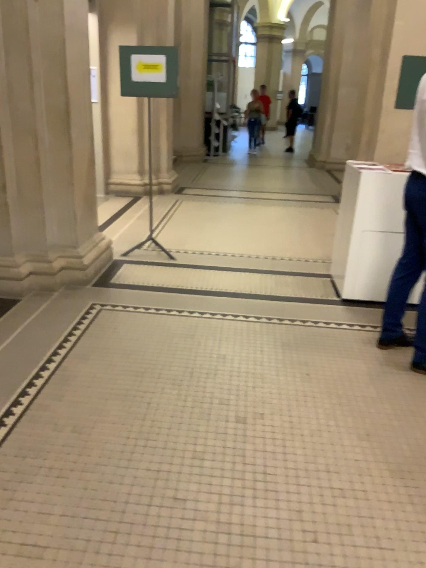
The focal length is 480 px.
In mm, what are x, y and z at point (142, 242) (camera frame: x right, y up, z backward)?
(-705, 361, -4805)

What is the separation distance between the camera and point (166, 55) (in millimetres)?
4109

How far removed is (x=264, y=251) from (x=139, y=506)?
324 cm

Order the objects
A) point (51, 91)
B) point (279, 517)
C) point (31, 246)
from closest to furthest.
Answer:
point (279, 517)
point (51, 91)
point (31, 246)

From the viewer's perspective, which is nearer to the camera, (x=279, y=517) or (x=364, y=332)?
(x=279, y=517)

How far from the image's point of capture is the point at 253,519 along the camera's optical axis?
1.73 m

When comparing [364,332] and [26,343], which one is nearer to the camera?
[26,343]

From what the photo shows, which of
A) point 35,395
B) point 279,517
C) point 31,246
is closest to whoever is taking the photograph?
point 279,517

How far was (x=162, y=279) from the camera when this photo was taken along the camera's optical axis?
3934 millimetres

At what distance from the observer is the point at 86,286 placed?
3723 mm

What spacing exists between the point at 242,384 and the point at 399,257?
1.32 meters

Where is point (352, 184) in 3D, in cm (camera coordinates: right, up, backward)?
(103, 69, -350)

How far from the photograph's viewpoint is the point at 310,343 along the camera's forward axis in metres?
3.01

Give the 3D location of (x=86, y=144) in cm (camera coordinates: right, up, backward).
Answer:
(-97, 103, -370)

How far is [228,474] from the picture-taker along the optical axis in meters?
1.93

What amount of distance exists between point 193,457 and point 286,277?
231 cm

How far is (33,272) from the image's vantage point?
3.54 metres

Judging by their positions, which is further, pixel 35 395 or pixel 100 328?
pixel 100 328

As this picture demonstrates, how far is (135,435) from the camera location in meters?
2.14

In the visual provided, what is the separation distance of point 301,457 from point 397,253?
2.03m

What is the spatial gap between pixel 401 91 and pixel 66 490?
3.86 meters

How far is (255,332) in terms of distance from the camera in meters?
3.13

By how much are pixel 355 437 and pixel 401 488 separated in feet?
1.04
